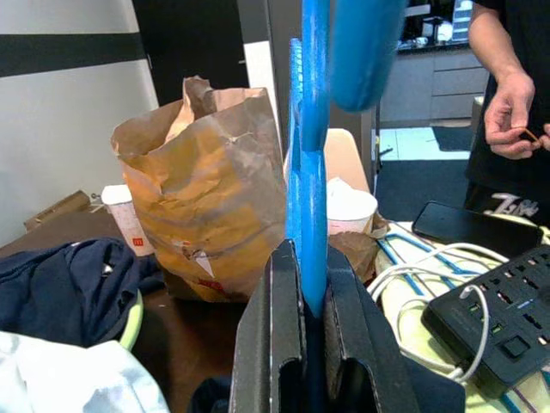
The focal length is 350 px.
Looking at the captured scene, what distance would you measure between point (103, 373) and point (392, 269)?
0.34m

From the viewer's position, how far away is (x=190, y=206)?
353 millimetres

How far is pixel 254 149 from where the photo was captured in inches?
15.94

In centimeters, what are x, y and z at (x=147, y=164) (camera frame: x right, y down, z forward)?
(-12.3, -3.6, 33.7)

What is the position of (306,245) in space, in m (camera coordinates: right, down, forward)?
(0.007, 0.010, 0.079)

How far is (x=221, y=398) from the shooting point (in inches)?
12.21

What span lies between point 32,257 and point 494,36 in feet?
2.55

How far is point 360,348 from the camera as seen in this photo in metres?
0.07

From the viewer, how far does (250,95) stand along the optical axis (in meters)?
0.45

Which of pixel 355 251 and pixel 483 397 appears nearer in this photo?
pixel 483 397

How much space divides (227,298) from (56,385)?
21.4 centimetres

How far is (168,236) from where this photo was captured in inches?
15.37

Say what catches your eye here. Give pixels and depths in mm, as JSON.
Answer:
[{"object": "brown bag", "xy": [205, 206], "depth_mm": 360}]

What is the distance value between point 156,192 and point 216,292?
16.3cm

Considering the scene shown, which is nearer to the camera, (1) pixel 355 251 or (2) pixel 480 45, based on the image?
(1) pixel 355 251

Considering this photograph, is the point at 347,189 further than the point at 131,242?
No

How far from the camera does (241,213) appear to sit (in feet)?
1.25

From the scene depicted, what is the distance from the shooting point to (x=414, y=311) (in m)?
0.39
